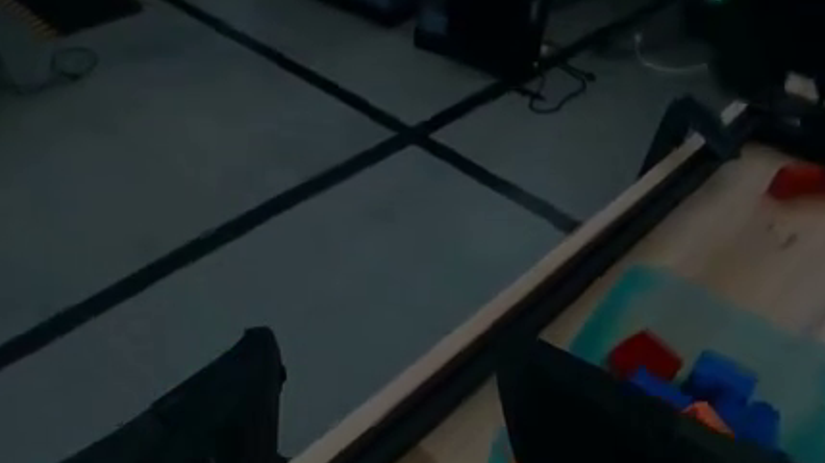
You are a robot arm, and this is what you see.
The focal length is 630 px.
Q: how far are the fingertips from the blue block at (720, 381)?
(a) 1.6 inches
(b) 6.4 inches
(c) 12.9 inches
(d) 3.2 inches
c

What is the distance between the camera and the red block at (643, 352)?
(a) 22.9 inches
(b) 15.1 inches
b

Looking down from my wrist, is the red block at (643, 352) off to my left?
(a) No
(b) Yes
a

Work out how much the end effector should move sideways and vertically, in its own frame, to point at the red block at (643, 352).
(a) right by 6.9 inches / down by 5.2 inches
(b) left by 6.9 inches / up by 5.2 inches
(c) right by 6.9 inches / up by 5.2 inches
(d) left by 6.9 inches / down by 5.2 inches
a

